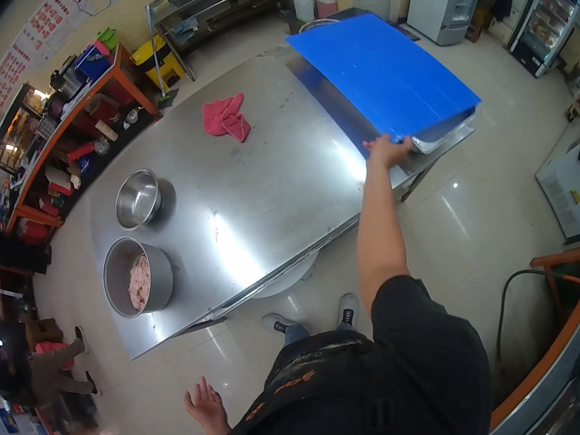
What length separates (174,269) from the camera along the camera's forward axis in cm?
67.5

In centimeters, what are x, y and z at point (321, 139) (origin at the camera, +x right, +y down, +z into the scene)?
(9.2, -23.6, 69.5)

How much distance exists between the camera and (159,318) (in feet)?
2.131

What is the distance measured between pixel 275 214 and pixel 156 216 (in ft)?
1.461

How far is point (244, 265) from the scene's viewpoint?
0.645 meters

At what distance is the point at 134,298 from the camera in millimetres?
621

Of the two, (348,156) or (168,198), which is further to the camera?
(168,198)

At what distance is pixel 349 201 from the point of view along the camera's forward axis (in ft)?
2.054

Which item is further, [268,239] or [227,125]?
[227,125]

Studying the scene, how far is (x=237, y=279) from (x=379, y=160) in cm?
46.8

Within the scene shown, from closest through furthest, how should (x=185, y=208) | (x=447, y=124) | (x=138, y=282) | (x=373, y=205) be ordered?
(x=373, y=205) → (x=447, y=124) → (x=138, y=282) → (x=185, y=208)

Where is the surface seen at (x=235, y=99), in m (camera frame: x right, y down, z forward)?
(-0.209, -0.441, 0.806)

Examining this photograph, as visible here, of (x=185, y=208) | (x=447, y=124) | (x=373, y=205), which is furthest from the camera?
(x=185, y=208)

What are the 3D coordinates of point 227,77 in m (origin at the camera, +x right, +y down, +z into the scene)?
(-0.278, -0.605, 0.888)

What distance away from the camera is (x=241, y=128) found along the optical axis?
741mm

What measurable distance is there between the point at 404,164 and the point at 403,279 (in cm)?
41.2

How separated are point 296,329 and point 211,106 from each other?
1.175 metres

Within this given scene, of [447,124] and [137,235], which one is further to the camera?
[137,235]

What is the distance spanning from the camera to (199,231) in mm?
691

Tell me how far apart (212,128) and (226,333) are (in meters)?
1.311

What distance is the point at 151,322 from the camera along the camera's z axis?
0.653 m

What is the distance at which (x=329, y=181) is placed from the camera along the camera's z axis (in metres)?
0.651

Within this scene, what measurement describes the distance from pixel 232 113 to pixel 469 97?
80.6cm
